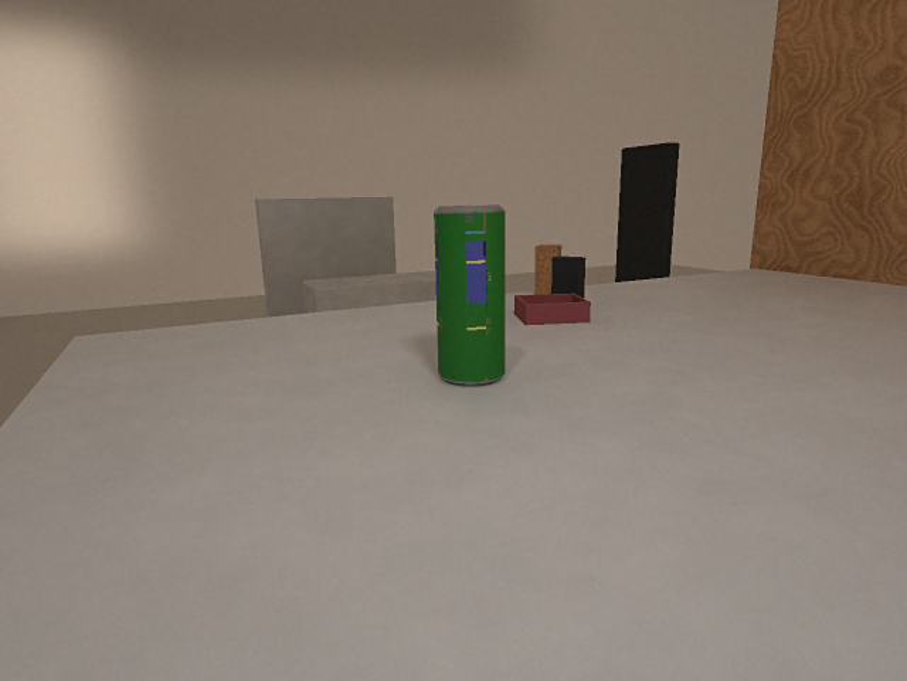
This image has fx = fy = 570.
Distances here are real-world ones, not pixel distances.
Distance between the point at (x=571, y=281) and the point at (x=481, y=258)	12.5 in
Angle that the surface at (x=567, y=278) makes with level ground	90 degrees
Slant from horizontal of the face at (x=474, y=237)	90 degrees
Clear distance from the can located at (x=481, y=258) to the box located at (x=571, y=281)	10.4 in
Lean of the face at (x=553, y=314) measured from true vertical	0 degrees
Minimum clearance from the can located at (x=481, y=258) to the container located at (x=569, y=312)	6.7 in
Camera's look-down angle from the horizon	14 degrees
